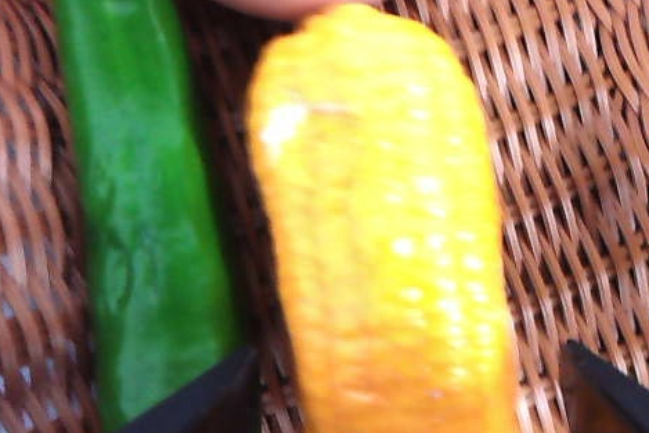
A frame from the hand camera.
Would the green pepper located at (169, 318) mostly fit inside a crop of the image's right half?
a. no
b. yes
a.

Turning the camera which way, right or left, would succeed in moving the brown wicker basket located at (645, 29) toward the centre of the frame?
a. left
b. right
b.

